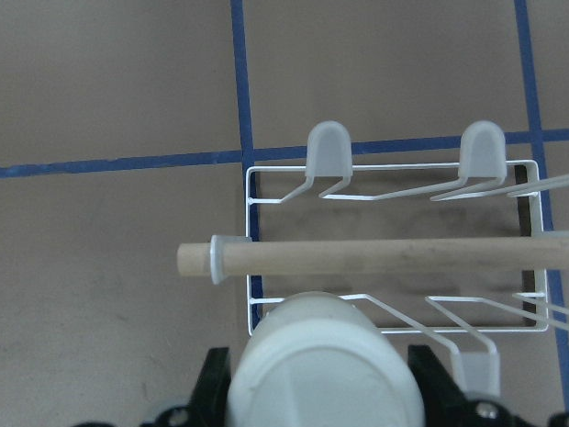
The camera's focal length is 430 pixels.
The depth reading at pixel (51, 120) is 13.9 in.
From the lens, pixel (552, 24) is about 13.7 in away.
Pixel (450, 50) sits 13.7 in from the camera.
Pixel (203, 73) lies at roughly 13.9 in from the camera.
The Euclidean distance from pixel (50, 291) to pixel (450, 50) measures 14.9 in.
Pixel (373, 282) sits 13.2 in from the camera.
